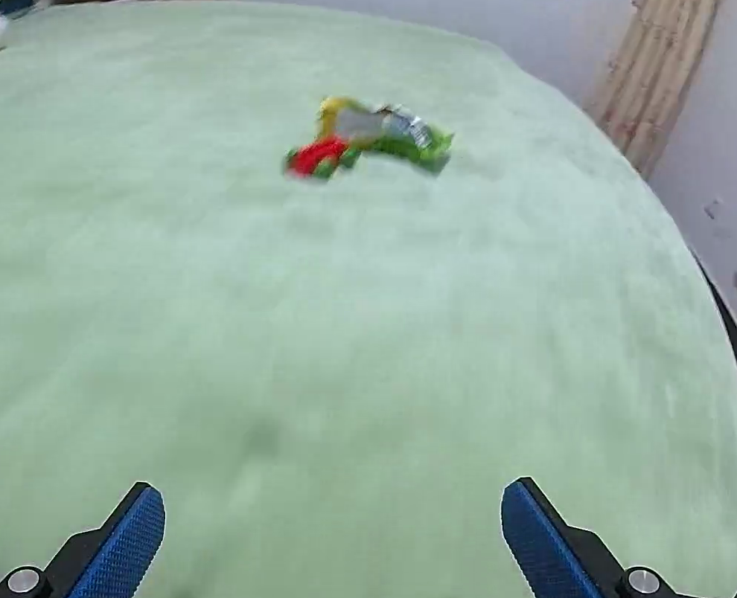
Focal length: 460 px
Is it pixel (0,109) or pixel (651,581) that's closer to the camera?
pixel (651,581)
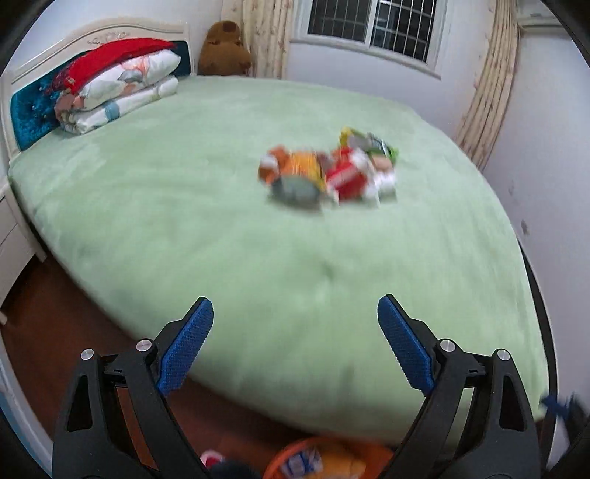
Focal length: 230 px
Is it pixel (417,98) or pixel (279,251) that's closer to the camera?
pixel (279,251)
